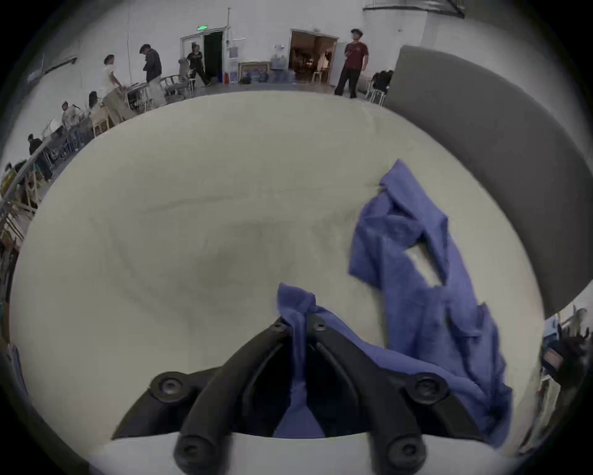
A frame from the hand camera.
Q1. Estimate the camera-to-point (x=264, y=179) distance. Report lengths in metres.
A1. It's 0.259 m away.

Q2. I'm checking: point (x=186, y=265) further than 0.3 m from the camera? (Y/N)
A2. N

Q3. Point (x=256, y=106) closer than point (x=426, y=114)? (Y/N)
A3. Y

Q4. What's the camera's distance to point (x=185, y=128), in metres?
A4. That's 0.377 m.

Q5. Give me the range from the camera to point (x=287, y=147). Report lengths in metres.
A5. Close to 0.325 m.

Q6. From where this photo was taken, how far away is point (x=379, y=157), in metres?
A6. The depth is 0.359 m.

